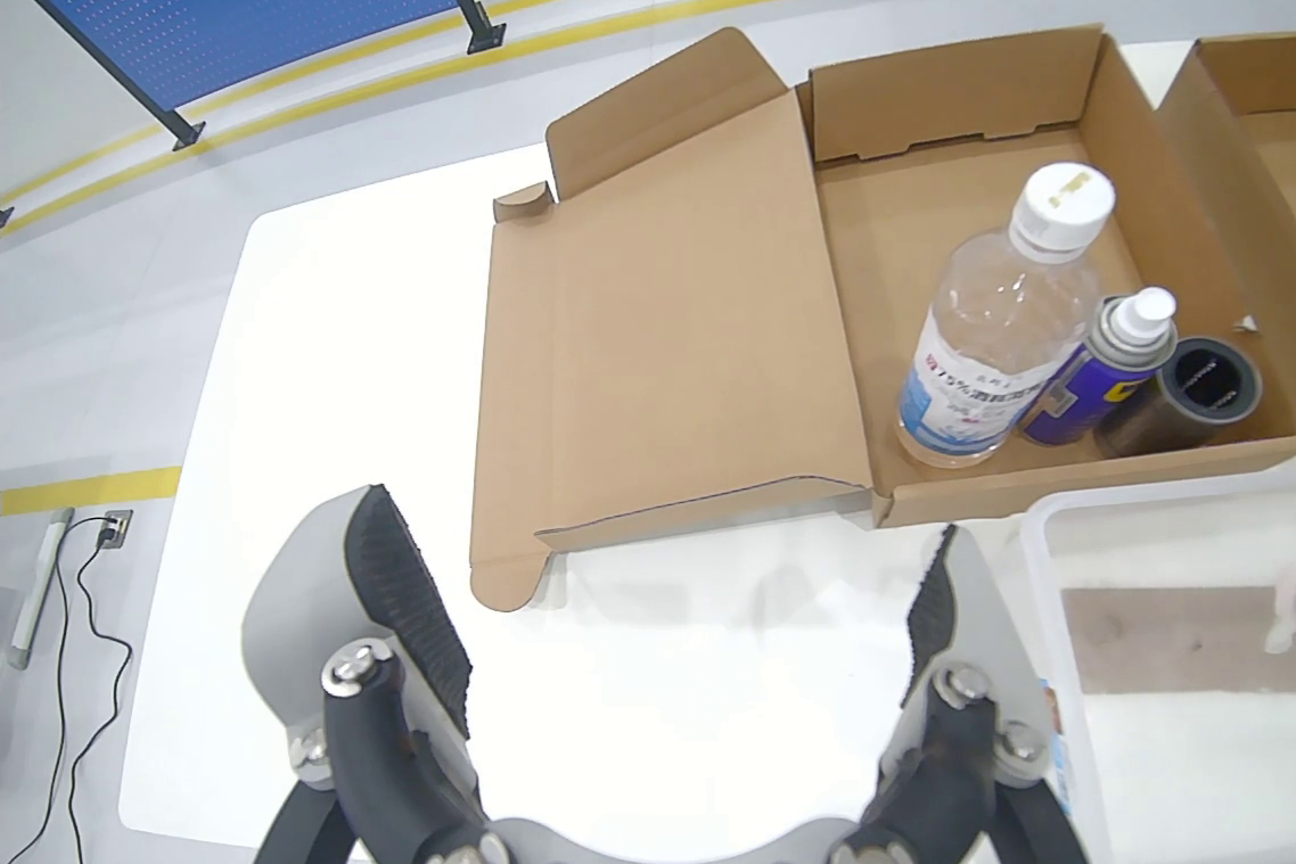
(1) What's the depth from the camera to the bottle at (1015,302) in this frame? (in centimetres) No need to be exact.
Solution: 21 centimetres
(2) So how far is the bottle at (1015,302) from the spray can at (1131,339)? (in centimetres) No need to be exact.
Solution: 8 centimetres
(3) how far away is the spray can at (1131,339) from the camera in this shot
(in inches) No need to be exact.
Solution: 10 inches
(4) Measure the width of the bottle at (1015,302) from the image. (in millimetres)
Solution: 63 millimetres
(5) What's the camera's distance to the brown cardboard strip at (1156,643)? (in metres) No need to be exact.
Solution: 0.29 metres
